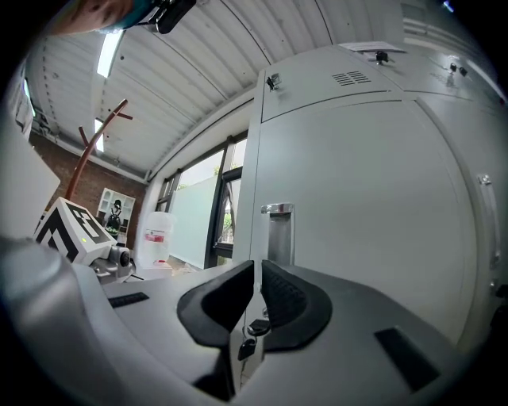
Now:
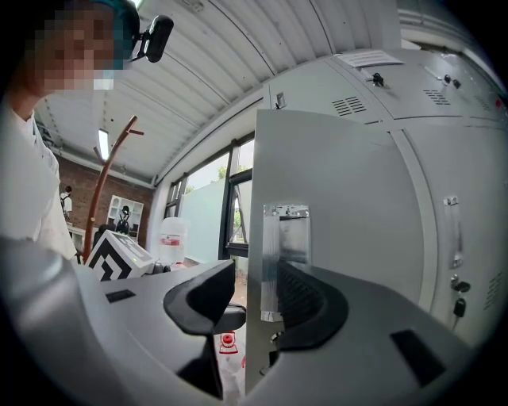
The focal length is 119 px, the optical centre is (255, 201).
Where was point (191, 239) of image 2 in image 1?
[178, 237]
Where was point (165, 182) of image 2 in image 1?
[158, 178]
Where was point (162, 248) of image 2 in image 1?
[145, 244]
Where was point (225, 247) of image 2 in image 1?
[213, 247]
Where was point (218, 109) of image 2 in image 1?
[216, 104]
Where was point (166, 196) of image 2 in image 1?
[158, 192]
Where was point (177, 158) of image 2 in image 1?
[171, 153]
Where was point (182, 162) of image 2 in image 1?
[177, 158]
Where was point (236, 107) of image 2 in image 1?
[233, 103]
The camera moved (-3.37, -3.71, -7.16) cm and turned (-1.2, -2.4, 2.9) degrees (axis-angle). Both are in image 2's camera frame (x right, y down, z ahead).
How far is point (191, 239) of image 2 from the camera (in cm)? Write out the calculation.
Same point in image 1: (178, 237)
Lens distortion: too large to triangulate
Depth by eye: about 183.0 cm
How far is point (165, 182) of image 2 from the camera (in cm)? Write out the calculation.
Same point in image 1: (158, 178)
Lens distortion: too large to triangulate
Depth by eye: about 301.2 cm
